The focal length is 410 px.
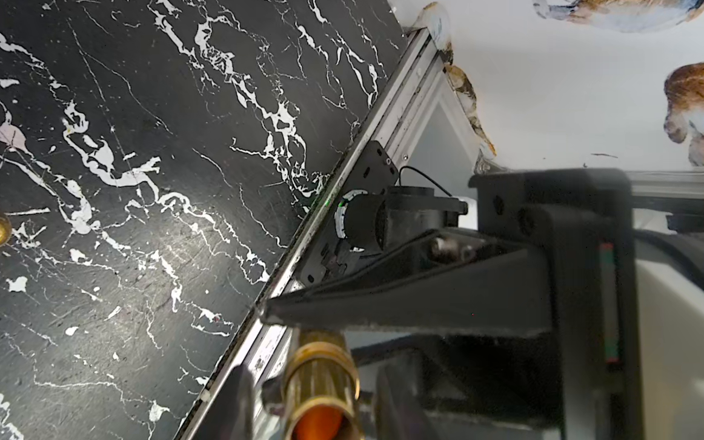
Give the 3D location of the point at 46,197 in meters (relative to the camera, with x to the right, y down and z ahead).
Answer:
(-0.226, -0.016, 0.284)

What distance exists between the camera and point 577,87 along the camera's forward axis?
56.9 centimetres

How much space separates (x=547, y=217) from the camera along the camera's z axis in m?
0.121

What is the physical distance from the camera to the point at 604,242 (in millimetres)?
124

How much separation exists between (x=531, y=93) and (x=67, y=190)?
0.599 metres

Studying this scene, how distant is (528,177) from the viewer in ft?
0.474

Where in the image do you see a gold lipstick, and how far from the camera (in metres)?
(322, 408), 0.112 metres

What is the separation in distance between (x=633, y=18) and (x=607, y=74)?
7.9 centimetres

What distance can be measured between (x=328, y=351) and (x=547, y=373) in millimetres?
61

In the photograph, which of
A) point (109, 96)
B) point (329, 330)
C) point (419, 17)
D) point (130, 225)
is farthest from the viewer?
point (419, 17)

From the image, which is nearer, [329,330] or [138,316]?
[329,330]

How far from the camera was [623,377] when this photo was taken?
127mm

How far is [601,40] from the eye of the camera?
0.502 m

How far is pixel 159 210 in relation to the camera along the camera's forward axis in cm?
34.5

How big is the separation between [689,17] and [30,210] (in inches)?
25.47

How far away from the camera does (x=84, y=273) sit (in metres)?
0.309

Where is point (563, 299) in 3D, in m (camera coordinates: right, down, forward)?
(0.057, 0.019, 0.119)

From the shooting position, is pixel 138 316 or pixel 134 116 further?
pixel 138 316
